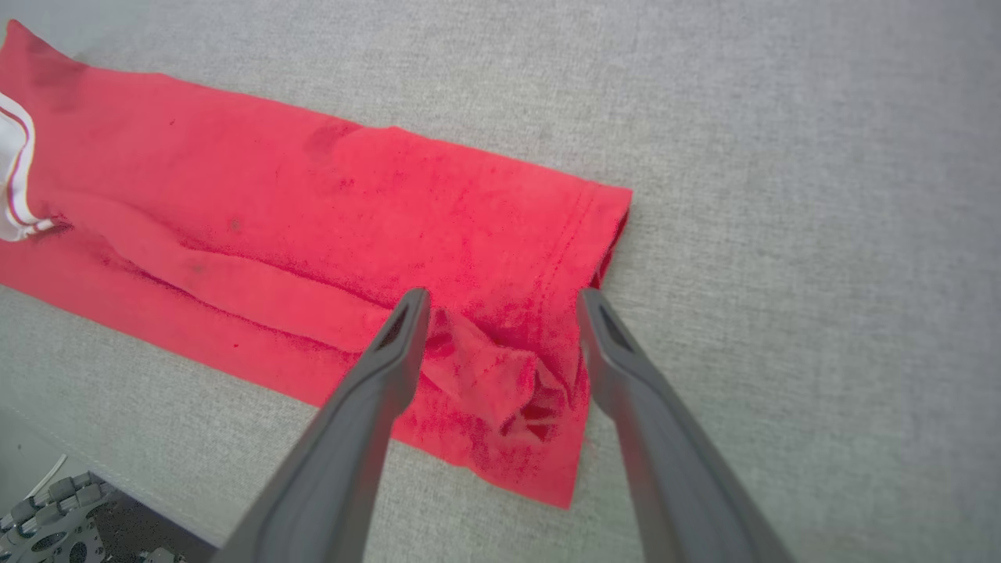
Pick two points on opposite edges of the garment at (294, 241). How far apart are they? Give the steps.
True size ~ 12.6 cm
Edges: (255, 382), (329, 116)
Size in the image = sqrt((329 - 255)**2 + (382 - 116)**2) = 276 px
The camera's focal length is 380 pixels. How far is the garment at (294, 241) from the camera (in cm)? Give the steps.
Depth = focal length * true size / size in the image = 380 * 12.6 / 276 = 17.3 cm
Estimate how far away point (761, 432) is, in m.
0.12
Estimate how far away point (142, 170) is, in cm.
19.8
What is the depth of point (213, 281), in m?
0.17
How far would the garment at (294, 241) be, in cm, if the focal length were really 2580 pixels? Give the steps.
Depth = focal length * true size / size in the image = 2580 * 12.6 / 276 = 117.8 cm
